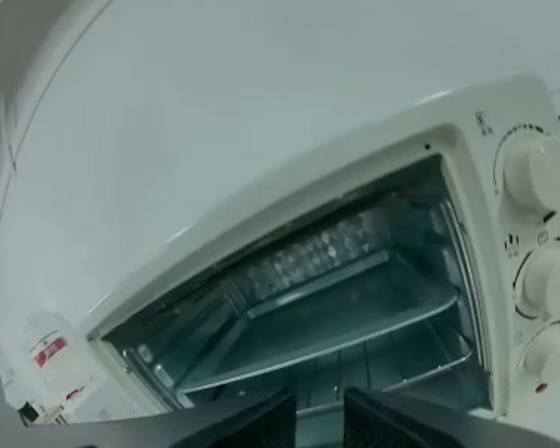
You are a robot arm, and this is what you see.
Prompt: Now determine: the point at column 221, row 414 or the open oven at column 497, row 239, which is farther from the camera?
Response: The open oven at column 497, row 239.

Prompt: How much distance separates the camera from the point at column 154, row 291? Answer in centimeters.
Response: Approximately 14cm.

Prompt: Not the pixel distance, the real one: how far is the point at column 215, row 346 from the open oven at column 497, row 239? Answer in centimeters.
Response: Approximately 35cm.

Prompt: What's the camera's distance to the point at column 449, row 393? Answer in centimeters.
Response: Approximately 14cm.

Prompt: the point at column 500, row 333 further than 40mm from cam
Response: Yes.

